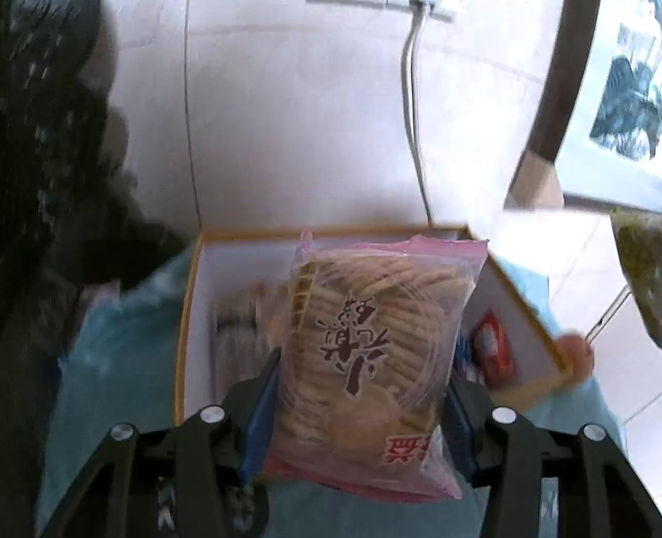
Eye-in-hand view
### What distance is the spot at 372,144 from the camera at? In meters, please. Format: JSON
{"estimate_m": 0.38}

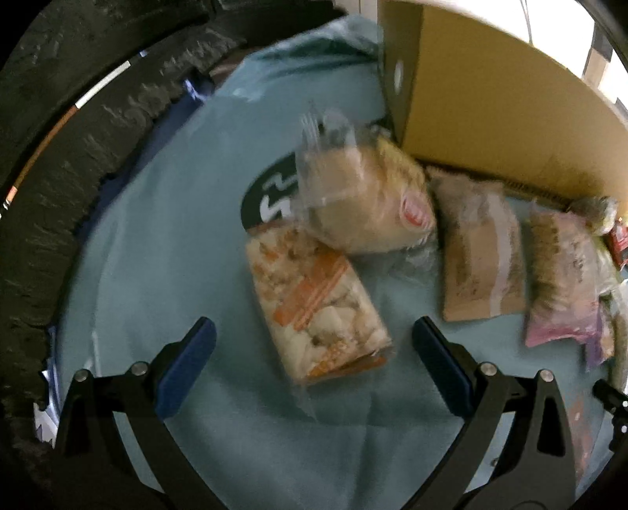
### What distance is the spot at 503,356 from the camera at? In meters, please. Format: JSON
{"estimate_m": 0.10}

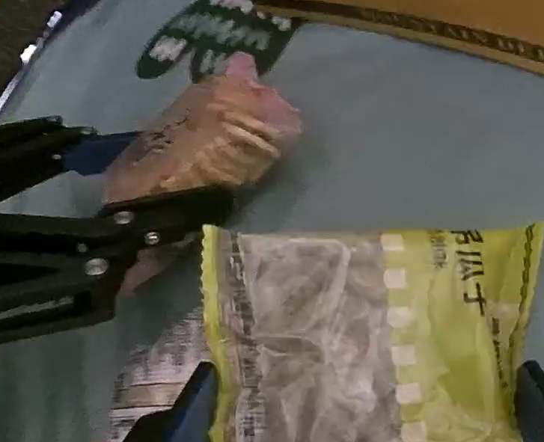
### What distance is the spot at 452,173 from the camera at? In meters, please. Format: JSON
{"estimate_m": 0.15}

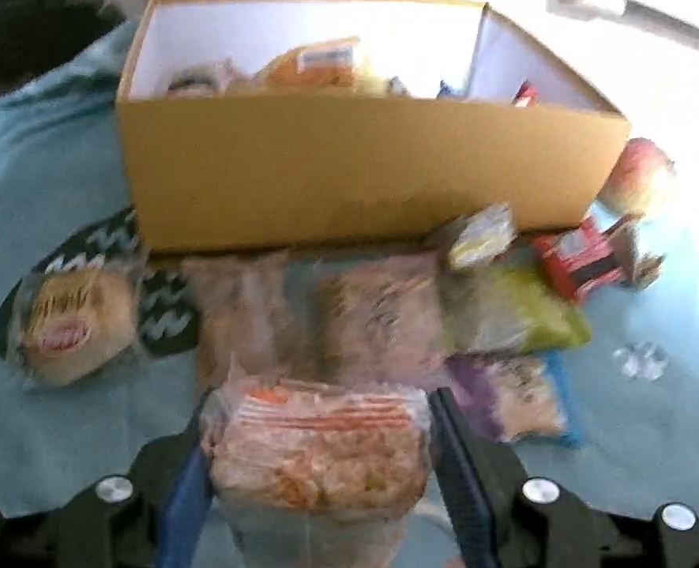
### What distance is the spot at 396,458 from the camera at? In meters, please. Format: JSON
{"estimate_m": 0.10}

